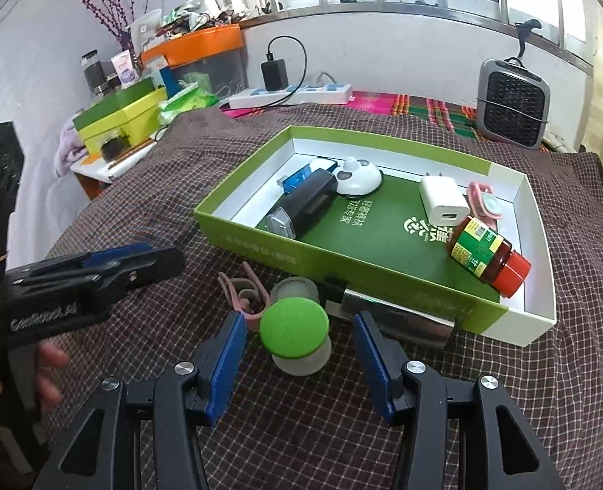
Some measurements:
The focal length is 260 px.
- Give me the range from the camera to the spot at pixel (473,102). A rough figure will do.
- Approximately 406 millimetres.
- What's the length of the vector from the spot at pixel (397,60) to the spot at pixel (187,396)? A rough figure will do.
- Around 635 millimetres.
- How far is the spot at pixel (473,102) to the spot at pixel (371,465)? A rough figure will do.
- The distance is about 618 millimetres.
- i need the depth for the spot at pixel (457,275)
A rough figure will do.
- Roughly 148 millimetres.
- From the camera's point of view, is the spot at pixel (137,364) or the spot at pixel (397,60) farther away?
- The spot at pixel (397,60).
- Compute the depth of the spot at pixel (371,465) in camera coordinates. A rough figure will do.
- About 87 millimetres.
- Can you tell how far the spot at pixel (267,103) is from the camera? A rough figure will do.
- Around 463 millimetres.
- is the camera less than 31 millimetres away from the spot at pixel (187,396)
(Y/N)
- N
